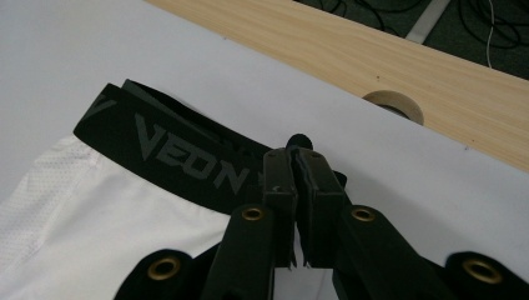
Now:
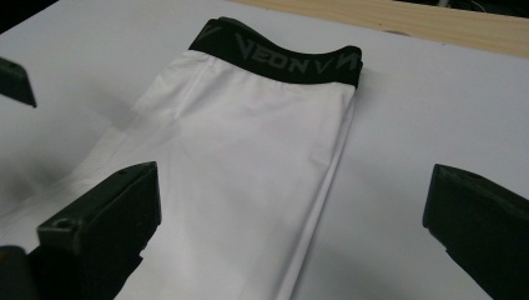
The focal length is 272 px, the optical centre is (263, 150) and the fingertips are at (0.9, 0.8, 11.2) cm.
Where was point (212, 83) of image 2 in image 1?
[92, 195]
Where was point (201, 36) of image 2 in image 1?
[89, 114]
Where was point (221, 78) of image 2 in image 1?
[106, 188]
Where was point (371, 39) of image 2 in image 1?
[363, 117]
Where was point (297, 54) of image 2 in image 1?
[233, 155]
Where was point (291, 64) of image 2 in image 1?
[219, 172]
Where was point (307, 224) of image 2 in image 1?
out of view
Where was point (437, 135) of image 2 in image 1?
out of view
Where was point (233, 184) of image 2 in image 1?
out of view
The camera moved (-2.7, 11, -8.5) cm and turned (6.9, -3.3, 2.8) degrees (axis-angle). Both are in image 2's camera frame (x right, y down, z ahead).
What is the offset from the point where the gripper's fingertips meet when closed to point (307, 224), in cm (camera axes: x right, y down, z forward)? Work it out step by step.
Same point in image 1: out of view, so can't triangulate
Depth ≈ 16.8 cm
Right of the camera = (x - centre x) · depth / focal length = (307 - 263) · 16.8 / 272 = 2.7 cm
Down from the camera = (y - centre y) · depth / focal length = (224 - 150) · 16.8 / 272 = 4.6 cm
From the fingertips = (right, down, depth) - fingertips = (2.7, 4.6, 16.8) - (0.9, 0.8, 11.2) = (1.8, 3.8, 5.6) cm
Is that point where the fingertips would close? no
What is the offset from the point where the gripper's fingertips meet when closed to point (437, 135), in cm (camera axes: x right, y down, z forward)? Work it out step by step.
Same point in image 1: out of view, so can't triangulate
Depth ≈ 18.7 cm
Right of the camera ≈ 12.1 cm
Down from the camera ≈ -1.1 cm
From the fingertips = (right, down, depth) - fingertips = (12.1, -1.1, 18.7) - (0.9, 0.8, 11.2) = (11.2, -1.9, 7.5) cm
Is that point where the fingertips would close? no
